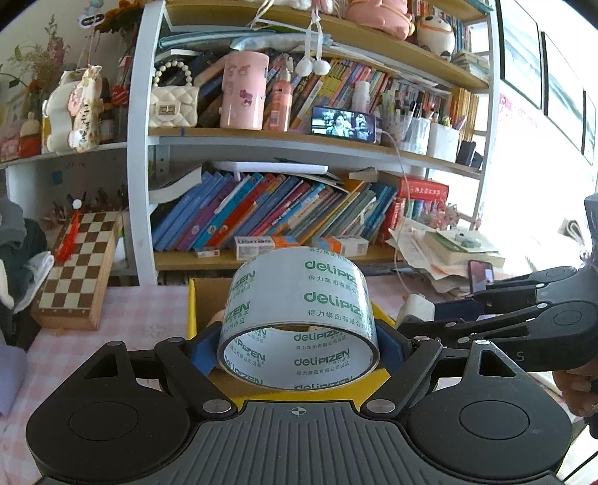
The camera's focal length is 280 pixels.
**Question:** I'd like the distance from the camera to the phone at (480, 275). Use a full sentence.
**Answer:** From where the picture was taken, the phone at (480, 275) is about 55.3 cm away.

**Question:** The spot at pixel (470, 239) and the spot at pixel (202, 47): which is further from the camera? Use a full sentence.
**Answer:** Of the spot at pixel (470, 239) and the spot at pixel (202, 47), the one sitting further away is the spot at pixel (470, 239).

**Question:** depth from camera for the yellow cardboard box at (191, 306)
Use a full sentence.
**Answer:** The depth of the yellow cardboard box at (191, 306) is 31.2 cm.

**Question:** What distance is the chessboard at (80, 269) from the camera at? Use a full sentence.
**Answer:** The distance between the lens and the chessboard at (80, 269) is 40.4 cm.

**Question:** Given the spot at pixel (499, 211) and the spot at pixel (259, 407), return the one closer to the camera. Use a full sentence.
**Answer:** In the depth comparison of the spot at pixel (499, 211) and the spot at pixel (259, 407), the closer one is the spot at pixel (259, 407).

